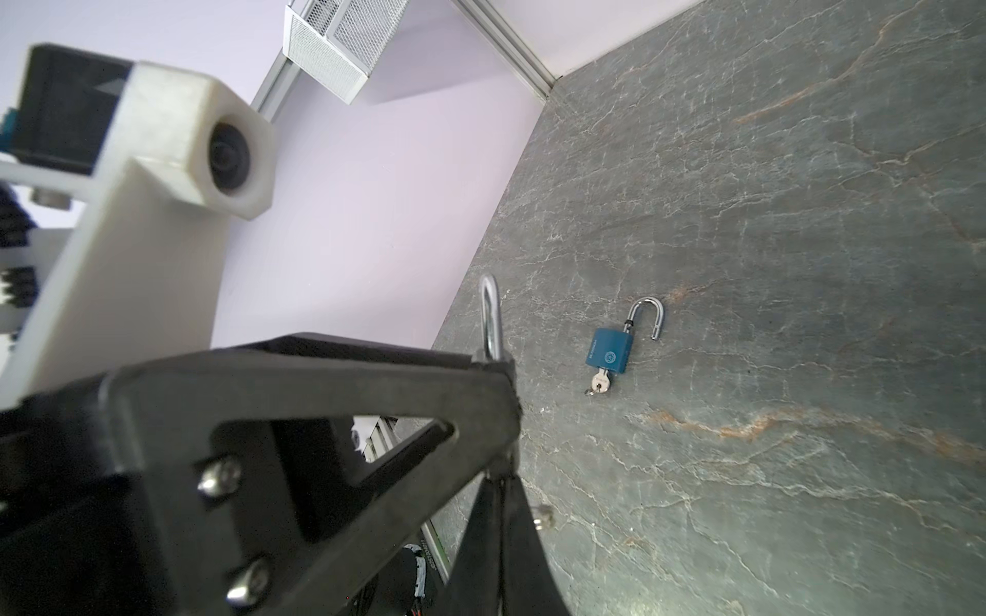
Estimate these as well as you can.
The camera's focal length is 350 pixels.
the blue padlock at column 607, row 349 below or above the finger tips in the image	above
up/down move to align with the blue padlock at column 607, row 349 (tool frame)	down by 9.8 cm
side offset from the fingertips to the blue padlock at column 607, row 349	right by 10.4 cm
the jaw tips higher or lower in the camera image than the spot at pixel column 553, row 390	lower
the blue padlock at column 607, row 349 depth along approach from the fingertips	20.3 cm
